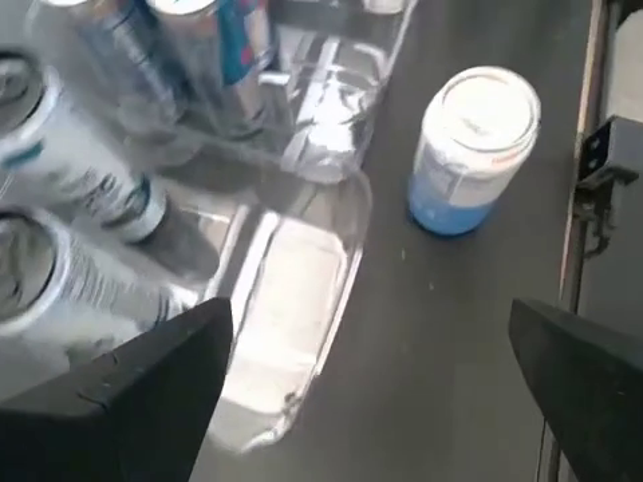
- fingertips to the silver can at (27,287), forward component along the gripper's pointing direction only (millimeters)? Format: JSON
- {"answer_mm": 72}
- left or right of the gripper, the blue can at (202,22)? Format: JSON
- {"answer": "left"}
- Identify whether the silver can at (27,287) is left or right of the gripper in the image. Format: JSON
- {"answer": "left"}
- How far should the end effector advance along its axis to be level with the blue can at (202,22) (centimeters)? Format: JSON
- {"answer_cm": 19.8}
